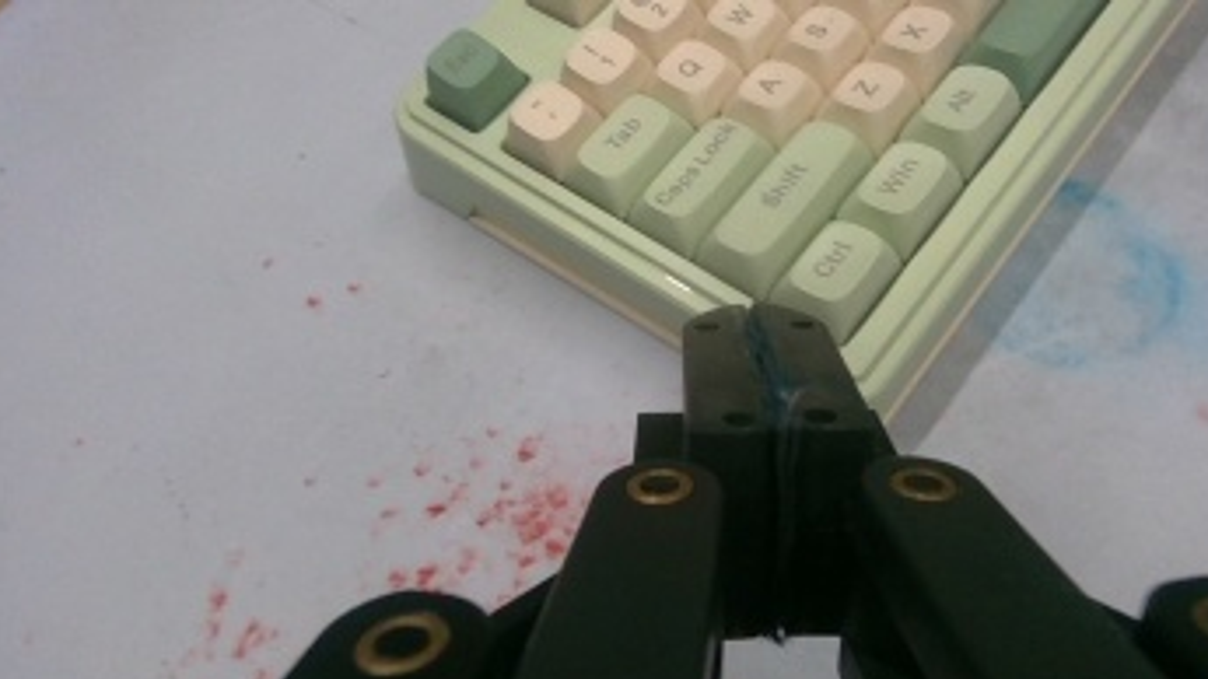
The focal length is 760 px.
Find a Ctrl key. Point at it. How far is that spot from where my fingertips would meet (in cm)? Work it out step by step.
Where the fingertips would meet: at (741, 388), depth ≈ 10.8 cm
Ctrl key: at (474, 75), depth ≈ 17.5 cm
Ahead = object depth - fingertip depth = 17.5 - 10.8 = 6.7 cm
Right of the fingertips ≈ -5.9 cm
Down from the fingertips ≈ -7.6 cm
Total distance = √(ahead² + right² + down²) = √(6.7² + (-5.9)² + (-7.6)²) = 11.7 cm
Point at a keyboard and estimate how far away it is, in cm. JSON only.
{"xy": [803, 155], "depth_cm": 15.8}
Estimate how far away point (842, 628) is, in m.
0.090
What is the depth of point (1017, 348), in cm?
16.4
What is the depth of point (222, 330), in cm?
20.8
